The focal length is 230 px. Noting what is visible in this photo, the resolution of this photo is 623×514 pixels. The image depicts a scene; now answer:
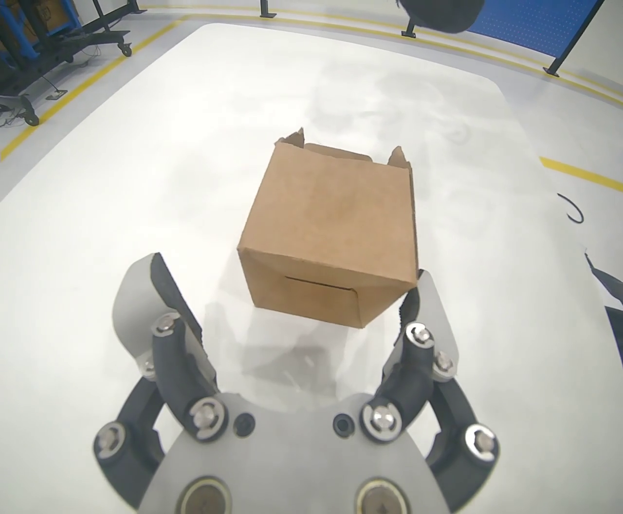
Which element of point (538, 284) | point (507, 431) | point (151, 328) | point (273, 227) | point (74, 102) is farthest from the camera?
point (74, 102)

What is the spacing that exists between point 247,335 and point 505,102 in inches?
21.84

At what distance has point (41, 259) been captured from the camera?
17.5 cm

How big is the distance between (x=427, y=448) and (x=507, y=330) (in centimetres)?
11.2

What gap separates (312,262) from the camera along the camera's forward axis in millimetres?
100

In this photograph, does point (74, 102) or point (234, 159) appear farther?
point (74, 102)

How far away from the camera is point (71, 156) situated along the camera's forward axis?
23.5 cm

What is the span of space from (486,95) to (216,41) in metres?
0.486

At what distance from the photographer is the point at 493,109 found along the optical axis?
0.353 metres

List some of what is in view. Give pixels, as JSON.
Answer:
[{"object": "thin black cable", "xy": [577, 208]}]

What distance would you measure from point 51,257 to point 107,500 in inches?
7.00

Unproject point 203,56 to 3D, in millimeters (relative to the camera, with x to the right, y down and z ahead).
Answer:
(-154, -335, 361)

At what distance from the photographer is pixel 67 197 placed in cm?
20.7

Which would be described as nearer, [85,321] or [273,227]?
[273,227]

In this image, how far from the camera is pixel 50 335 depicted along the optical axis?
14.9 centimetres

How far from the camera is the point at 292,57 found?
1.234ft

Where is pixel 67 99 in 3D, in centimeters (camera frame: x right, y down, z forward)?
(-153.4, -108.2, 139.7)

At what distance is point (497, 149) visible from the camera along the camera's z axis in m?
0.296
